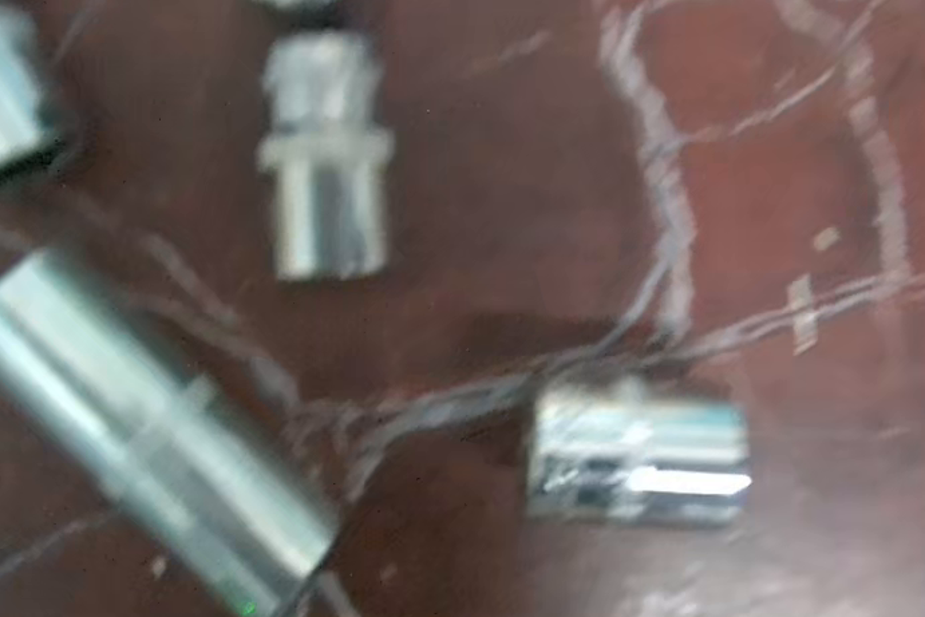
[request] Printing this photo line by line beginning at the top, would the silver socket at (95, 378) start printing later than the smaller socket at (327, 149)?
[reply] yes
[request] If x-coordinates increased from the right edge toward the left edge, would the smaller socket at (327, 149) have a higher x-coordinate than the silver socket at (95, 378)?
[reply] no
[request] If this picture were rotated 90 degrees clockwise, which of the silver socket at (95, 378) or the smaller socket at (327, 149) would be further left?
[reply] the silver socket
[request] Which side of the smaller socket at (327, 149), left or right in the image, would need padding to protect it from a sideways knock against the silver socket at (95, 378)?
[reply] left
